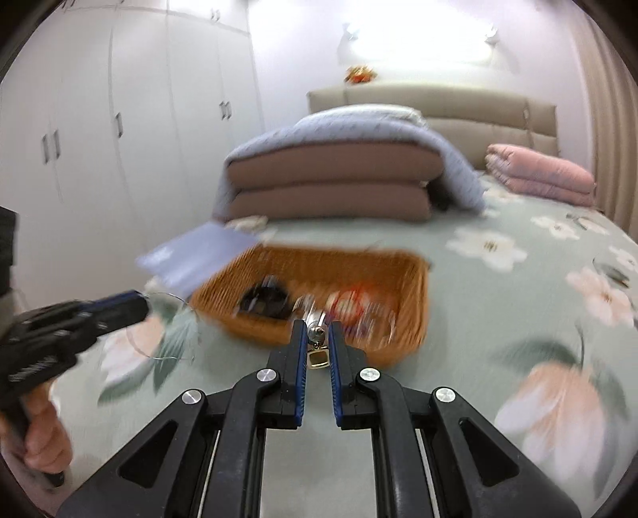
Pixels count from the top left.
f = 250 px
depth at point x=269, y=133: 0.643 meters
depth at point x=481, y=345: 0.241 meters
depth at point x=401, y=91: 1.250 meters
